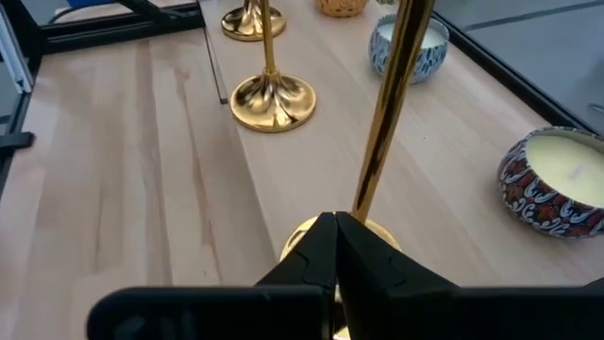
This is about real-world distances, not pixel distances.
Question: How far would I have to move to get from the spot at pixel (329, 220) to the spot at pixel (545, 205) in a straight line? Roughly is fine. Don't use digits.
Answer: Thirteen centimetres.

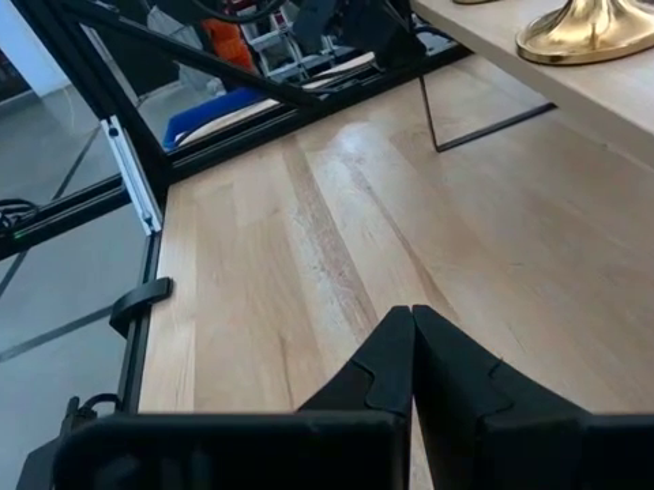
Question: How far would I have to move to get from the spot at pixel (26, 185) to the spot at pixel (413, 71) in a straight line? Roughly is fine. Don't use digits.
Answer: Three hundred eighty centimetres.

